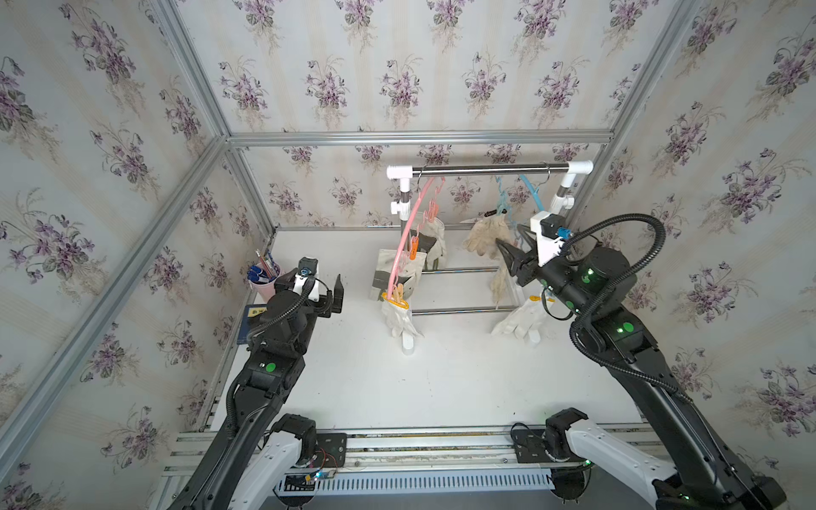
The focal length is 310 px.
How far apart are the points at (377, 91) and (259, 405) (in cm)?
83.2
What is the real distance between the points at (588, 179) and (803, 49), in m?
0.555
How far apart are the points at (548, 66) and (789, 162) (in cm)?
54.7
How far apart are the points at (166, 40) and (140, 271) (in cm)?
55.6
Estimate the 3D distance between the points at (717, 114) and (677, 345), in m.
0.547
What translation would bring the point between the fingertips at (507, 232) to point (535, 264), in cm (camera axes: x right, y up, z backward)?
2.2, -6.3, 8.5
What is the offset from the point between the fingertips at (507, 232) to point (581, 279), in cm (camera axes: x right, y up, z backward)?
6.8, -8.4, 14.9
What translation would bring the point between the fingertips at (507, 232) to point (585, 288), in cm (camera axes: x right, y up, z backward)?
7.4, -9.8, 14.9
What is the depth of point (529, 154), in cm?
105.6
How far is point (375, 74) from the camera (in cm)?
86.2
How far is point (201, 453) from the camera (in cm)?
75.6
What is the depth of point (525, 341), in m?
0.924
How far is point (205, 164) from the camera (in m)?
0.837
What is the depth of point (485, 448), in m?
0.768
